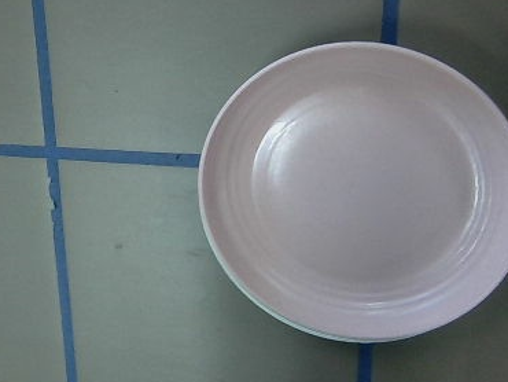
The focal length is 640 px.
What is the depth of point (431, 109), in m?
0.391
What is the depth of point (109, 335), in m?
0.525
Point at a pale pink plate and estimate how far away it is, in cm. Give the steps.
Position in the image: (365, 193)
Opposite edges: (364, 43), (364, 340)
Size in the image = 340 - 43 = 297 px
Real size: about 20.0 cm
Distance = focal length * real size / size in the image = 640 * 20.0 / 297 = 43.1 cm
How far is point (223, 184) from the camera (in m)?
0.437
